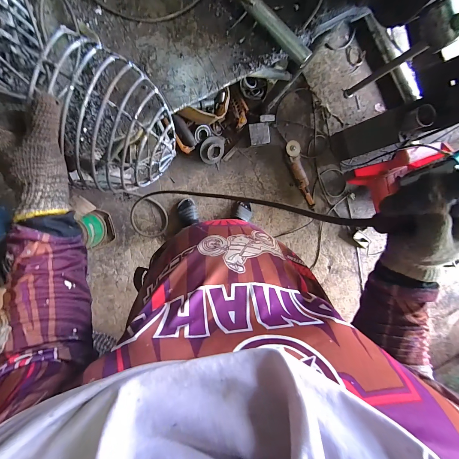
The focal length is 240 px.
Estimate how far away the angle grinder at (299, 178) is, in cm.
130.9
